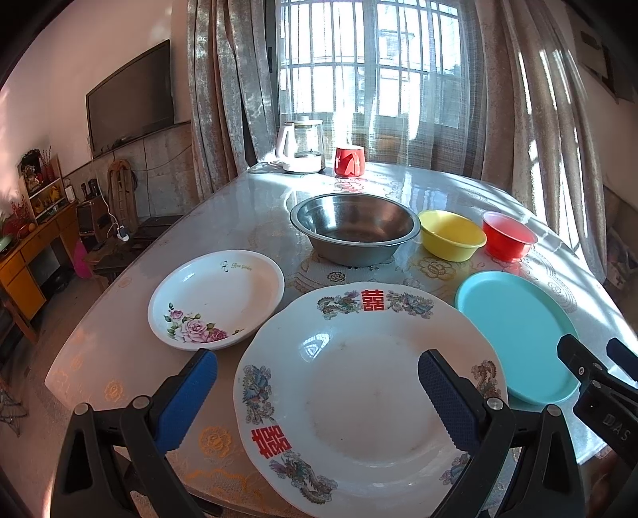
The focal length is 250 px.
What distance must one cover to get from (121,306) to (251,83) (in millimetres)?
1072

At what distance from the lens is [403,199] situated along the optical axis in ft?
1.707

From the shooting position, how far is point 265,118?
3.100 feet

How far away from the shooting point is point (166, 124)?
105.0cm

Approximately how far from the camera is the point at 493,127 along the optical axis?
708 mm

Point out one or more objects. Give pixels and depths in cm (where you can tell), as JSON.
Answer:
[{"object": "white electric kettle", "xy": [301, 147], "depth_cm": 65.9}, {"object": "smaller white rose plate", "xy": [217, 297], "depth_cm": 26.1}, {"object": "red bowl", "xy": [509, 241], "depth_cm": 28.6}, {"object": "red mug", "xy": [350, 160], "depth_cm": 61.2}, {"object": "yellow bowl", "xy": [450, 235]}, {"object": "steel bowl", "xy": [354, 227], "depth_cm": 37.8}]

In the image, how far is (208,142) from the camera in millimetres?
1035

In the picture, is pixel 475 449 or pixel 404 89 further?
pixel 404 89

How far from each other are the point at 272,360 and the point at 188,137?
1489 mm

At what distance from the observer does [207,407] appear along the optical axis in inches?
6.50

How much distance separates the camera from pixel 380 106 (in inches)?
36.45

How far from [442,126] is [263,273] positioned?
1170 millimetres

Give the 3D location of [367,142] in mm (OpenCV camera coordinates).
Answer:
(240, -645, 1022)

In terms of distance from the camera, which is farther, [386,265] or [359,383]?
[386,265]

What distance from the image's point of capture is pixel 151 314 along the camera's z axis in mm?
206

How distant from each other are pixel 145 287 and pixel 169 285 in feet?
0.255

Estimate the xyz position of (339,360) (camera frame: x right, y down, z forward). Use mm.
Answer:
(19, 68, 193)

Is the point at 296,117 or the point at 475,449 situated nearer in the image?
the point at 475,449
